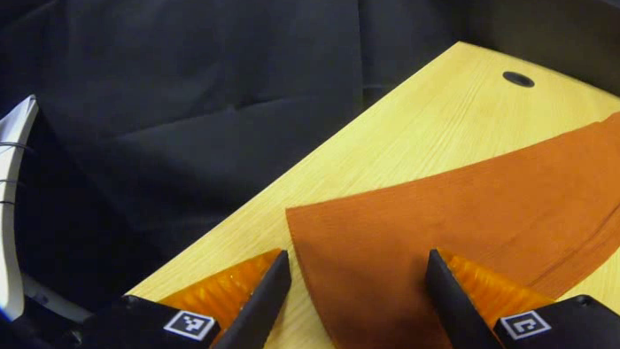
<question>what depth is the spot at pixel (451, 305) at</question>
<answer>10.1 cm</answer>
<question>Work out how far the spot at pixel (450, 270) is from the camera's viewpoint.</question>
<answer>11.5 cm</answer>
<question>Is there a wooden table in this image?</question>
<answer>Yes</answer>
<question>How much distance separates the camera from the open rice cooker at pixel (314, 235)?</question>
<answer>Not in this picture</answer>
